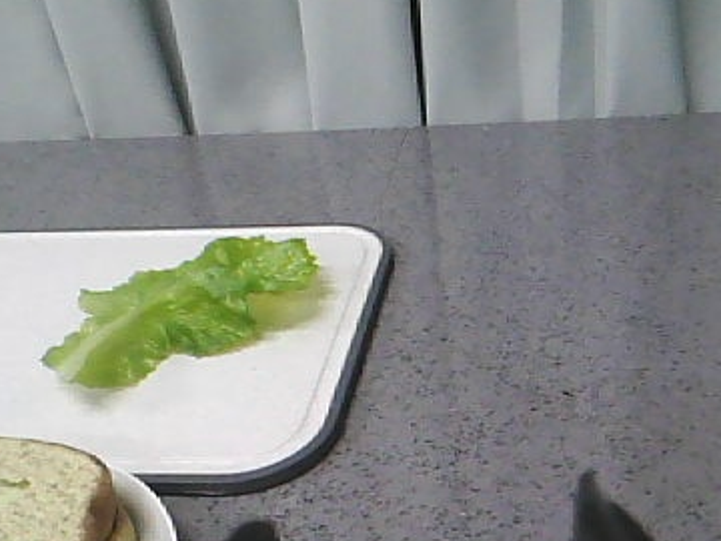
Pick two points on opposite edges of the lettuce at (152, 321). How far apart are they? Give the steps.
True size ~ 15.0 cm
Edge pixels: (45, 362), (315, 260)
Size in the image = sqrt((315 - 45)**2 + (362 - 260)**2) = 289 px
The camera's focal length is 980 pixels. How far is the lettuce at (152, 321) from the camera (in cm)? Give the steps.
Distance from the camera = focal length * true size / size in the image = 980 * 15.0 / 289 = 50.9 cm
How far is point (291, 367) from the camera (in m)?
0.494
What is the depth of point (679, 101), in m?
0.751
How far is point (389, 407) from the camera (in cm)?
46.9
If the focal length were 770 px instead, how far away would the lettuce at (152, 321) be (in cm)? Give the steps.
Distance from the camera = focal length * true size / size in the image = 770 * 15.0 / 289 = 40.0 cm
